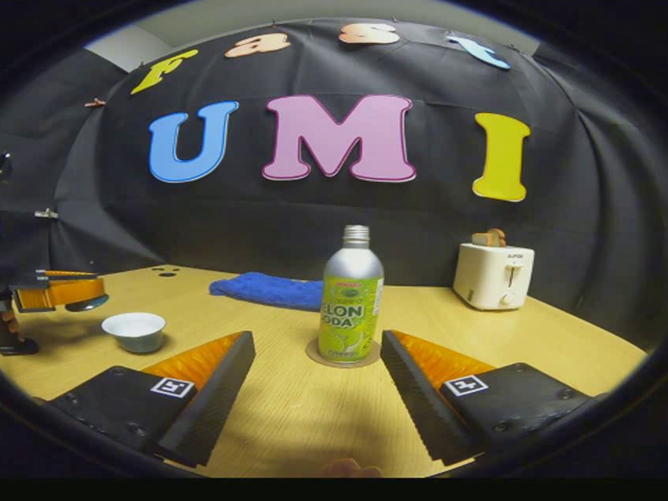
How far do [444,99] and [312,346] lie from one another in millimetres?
722

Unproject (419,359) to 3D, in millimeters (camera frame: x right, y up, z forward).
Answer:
(48, -68, 120)

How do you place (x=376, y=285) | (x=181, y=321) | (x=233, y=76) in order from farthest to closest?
(x=233, y=76)
(x=181, y=321)
(x=376, y=285)

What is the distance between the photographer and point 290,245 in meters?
0.643

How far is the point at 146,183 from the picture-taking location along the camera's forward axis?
561 mm

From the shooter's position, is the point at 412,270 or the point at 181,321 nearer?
the point at 181,321

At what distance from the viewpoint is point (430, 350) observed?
12.7 cm

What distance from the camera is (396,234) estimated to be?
619 mm

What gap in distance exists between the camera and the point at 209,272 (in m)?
0.682

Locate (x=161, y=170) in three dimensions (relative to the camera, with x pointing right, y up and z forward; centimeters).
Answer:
(-48.3, 25.7, 54.5)

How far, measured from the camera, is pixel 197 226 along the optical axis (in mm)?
633

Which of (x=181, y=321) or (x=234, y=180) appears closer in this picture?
(x=181, y=321)

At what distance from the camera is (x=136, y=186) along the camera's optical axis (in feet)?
1.843

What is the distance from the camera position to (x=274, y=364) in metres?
0.267

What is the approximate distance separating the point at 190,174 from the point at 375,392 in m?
0.688

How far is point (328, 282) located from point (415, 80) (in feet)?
2.143

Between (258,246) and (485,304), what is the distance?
0.587 metres

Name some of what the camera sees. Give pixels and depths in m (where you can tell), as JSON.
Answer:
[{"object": "white toaster", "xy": [494, 274], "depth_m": 0.447}, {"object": "green soda bottle", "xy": [352, 301], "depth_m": 0.263}, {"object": "round coaster", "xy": [315, 357], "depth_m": 0.289}, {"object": "lifted lid", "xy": [88, 302]}]
